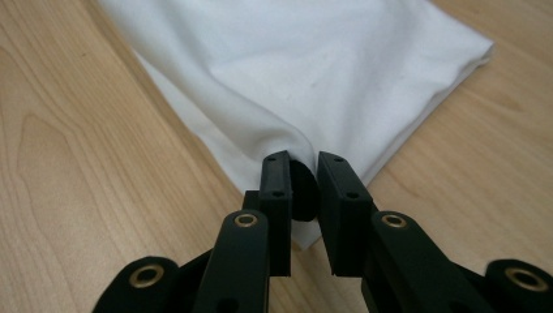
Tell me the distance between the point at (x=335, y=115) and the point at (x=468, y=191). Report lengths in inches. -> 3.1 in
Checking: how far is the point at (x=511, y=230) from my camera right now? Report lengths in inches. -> 5.0 in
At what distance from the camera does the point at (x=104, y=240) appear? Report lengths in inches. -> 4.5 in
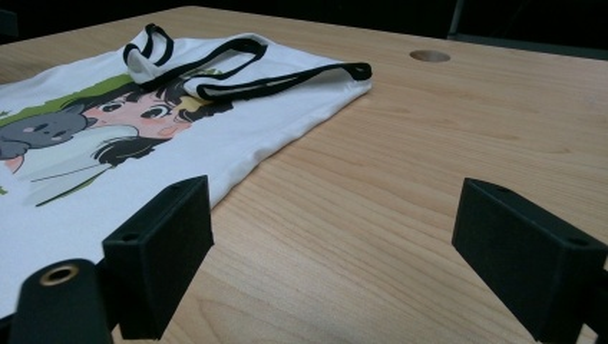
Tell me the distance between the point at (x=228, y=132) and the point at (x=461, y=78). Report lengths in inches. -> 10.0 in
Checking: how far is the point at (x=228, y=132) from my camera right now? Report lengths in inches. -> 9.6 in
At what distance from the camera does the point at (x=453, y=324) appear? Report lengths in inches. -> 5.0 in
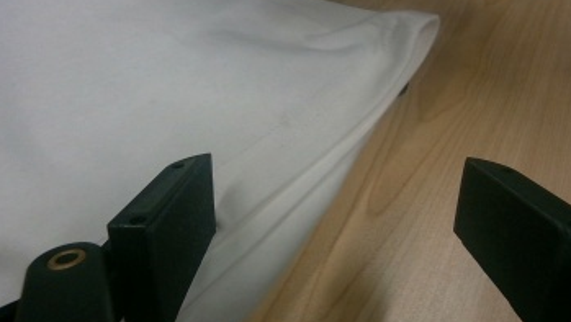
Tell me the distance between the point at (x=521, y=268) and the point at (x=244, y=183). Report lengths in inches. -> 2.8 in
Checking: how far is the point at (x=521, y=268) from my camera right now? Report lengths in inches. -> 2.7 in
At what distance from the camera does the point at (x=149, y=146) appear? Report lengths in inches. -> 4.2 in
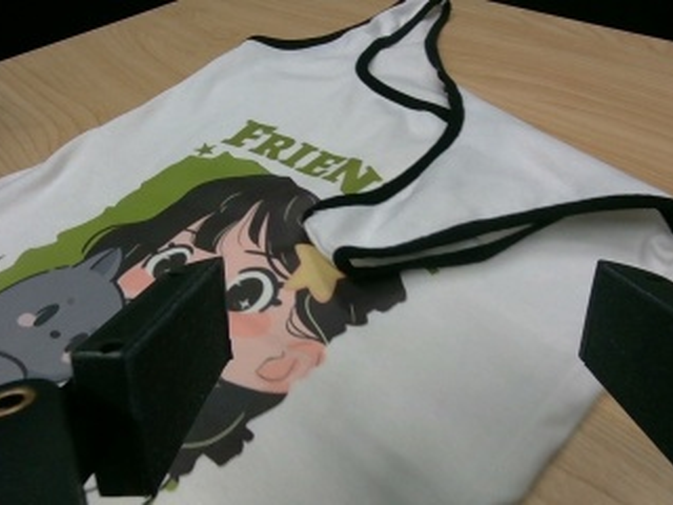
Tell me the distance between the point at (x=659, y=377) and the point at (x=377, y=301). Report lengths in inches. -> 4.8 in
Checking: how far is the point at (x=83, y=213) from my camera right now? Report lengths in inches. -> 10.0 in
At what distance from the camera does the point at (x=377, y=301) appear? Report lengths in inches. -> 7.6 in
